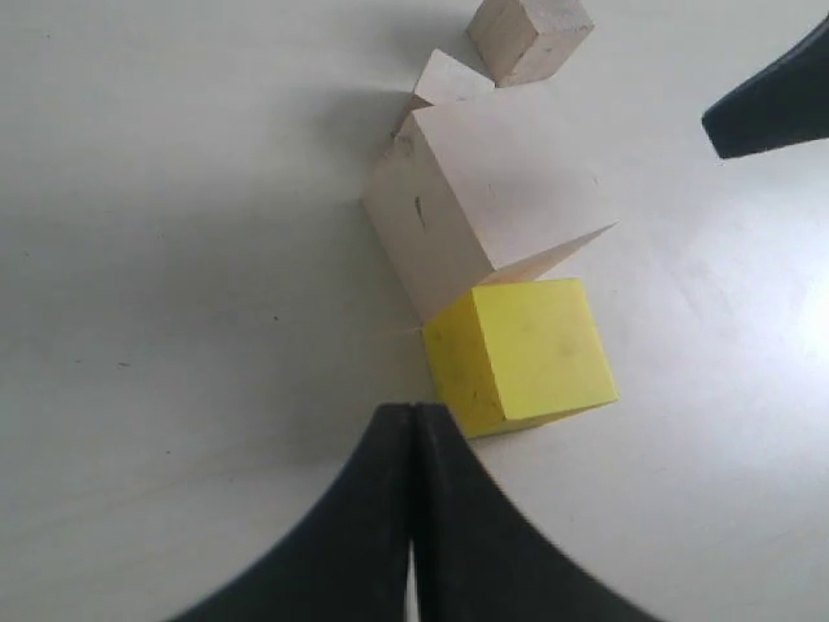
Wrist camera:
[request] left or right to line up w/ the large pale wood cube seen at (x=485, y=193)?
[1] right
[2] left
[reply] 1
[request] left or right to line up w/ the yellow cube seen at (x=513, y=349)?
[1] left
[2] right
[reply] 2
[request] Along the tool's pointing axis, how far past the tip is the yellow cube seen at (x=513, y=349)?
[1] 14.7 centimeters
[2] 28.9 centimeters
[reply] 1
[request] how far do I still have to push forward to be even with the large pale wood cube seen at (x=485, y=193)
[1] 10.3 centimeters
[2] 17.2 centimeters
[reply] 2
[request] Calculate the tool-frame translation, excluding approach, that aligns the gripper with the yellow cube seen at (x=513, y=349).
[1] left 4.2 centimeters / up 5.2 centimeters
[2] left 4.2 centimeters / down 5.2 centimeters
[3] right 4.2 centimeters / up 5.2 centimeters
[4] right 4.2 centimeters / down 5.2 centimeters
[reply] 4
